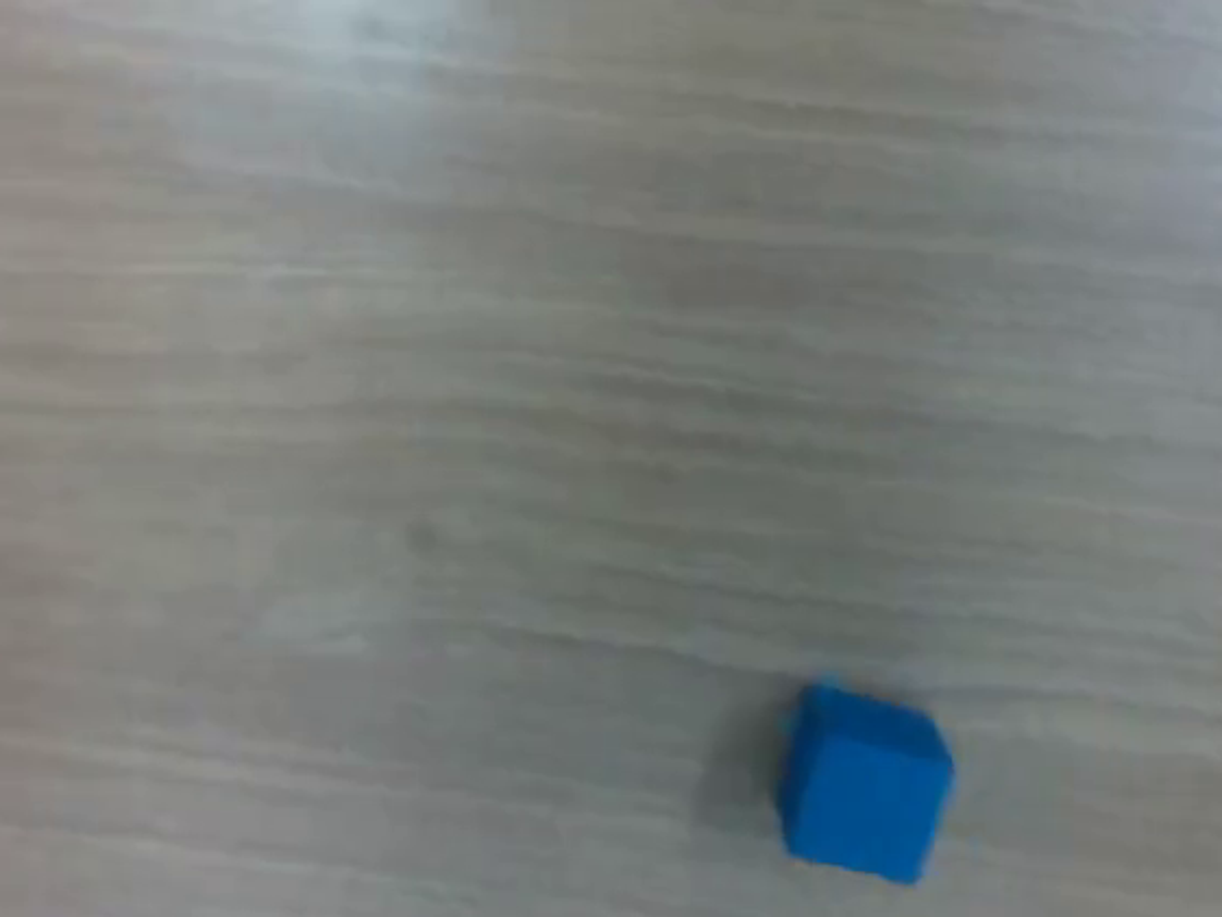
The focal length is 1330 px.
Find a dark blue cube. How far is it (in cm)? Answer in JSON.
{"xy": [868, 772], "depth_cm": 24.6}
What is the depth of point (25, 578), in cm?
27.7
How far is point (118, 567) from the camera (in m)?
0.274
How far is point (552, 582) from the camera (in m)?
0.268
